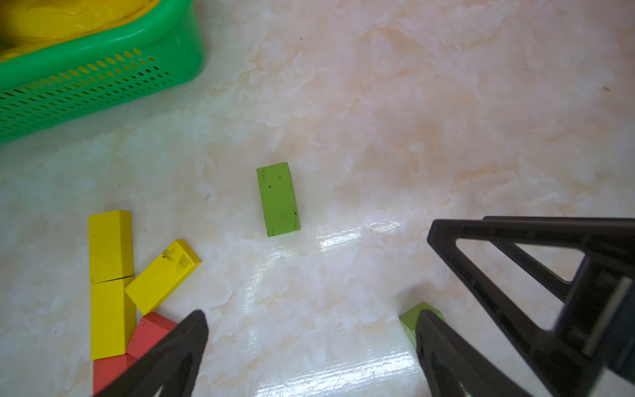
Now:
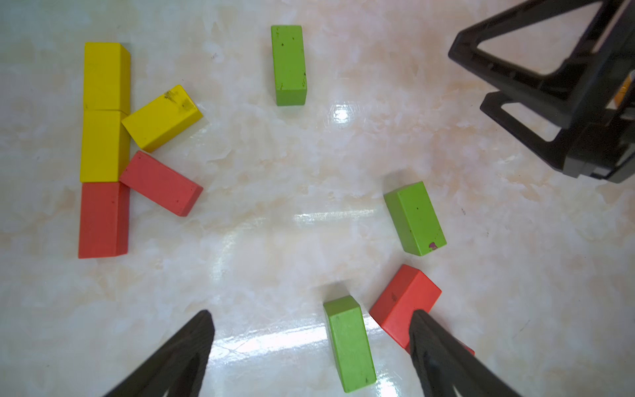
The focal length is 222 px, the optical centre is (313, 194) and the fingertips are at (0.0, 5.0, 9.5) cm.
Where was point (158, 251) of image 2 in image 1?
out of view
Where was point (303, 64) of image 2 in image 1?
[293, 201]
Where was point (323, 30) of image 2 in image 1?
[311, 145]
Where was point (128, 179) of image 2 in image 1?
[135, 349]
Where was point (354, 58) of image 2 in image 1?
[347, 168]
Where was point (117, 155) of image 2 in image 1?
[123, 325]
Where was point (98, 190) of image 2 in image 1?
[107, 365]
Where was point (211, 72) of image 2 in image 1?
[205, 213]
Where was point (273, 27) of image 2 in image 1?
[259, 169]
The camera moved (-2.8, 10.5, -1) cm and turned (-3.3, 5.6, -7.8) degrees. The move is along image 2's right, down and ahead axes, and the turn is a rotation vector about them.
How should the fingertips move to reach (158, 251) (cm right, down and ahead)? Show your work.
Same point in image 1: out of view, so can't triangulate
Depth by eye ~ 20.5 cm
Right of the camera ~ -14.3 cm
Down from the camera ~ 5.0 cm
From the fingertips = (right, down, depth) - fingertips = (-14.3, 5.0, 20.5) - (0.0, 5.0, 9.5) = (-14.3, 0.0, 11.0) cm
Would closing now pinch that exact spot? no
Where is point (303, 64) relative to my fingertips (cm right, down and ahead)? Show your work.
Same point in image 1: (293, 201)
Lens distortion: small, but non-square pixels can throw off triangulation
Depth by eye ~ 20.7 cm
Right of the camera ~ -0.9 cm
Down from the camera ~ -11.3 cm
From the fingertips = (right, down, depth) - fingertips = (-0.9, -11.3, 20.7) - (0.0, 5.0, 9.5) = (-0.9, -16.3, 11.2) cm
Would closing now pinch that exact spot? no
